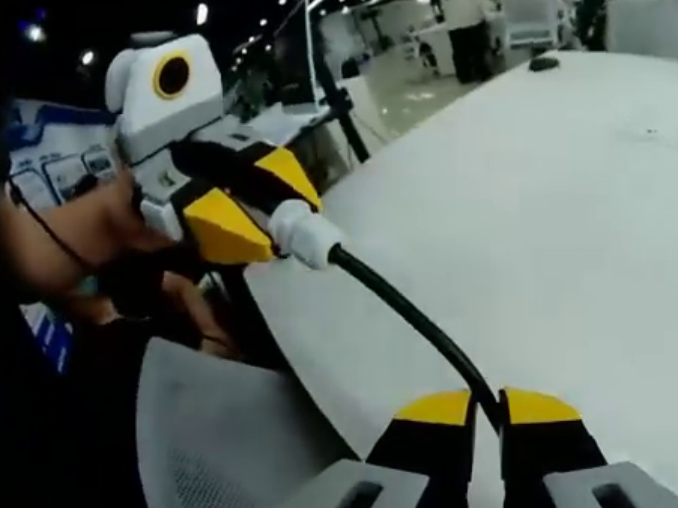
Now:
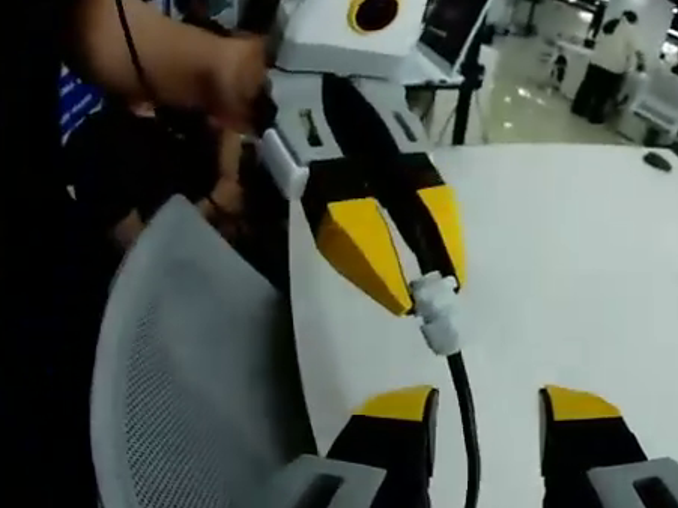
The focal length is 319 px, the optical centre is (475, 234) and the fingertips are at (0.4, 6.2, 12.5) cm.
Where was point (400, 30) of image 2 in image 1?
[202, 76]
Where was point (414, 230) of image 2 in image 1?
[258, 191]
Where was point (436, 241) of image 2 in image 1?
[281, 187]
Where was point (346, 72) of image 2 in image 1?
[184, 134]
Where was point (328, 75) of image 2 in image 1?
[172, 144]
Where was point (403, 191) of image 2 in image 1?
[244, 173]
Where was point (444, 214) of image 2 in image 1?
[282, 165]
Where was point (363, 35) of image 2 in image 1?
[175, 98]
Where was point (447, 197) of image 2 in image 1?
[282, 159]
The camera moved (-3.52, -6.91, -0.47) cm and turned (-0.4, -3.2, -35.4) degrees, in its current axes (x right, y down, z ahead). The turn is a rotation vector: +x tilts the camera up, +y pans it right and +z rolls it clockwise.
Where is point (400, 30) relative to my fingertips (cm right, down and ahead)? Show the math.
Match in image 1: (202, 76)
Lens distortion: too large to triangulate
Depth ≈ 14.4 cm
Right of the camera ≈ -4.1 cm
Down from the camera ≈ -11.1 cm
From the fingertips = (right, down, depth) − fingertips = (-4.1, -11.1, 14.4) − (0.4, 6.2, 12.5) = (-4.5, -17.3, 1.9) cm
Between the fingers? no
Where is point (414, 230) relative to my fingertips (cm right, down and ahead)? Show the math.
Match in image 1: (258, 191)
Lens distortion: too large to triangulate
Depth ≈ 14.5 cm
Right of the camera = (x − centre x) × depth ÷ focal length = (414 − 475) × 14.5 ÷ 319 = -2.8 cm
Down from the camera = (y − centre y) × depth ÷ focal length = (230 − 234) × 14.5 ÷ 319 = -0.2 cm
From the fingertips = (right, down, depth) − fingertips = (-2.8, -0.2, 14.5) − (0.4, 6.2, 12.5) = (-3.2, -6.4, 2.0) cm
Between the fingers? no
